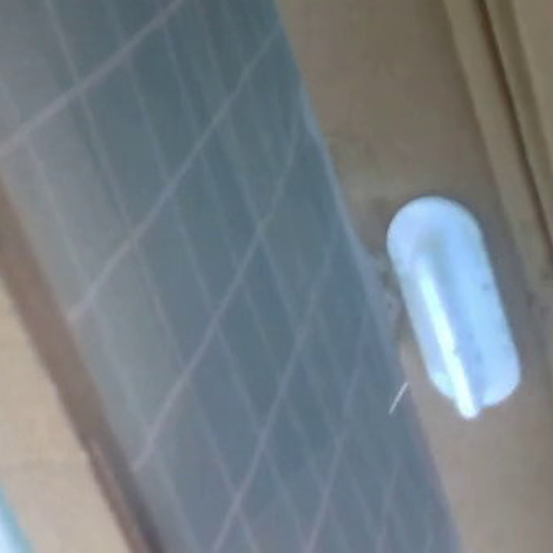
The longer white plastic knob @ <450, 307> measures 0.016 metres across.
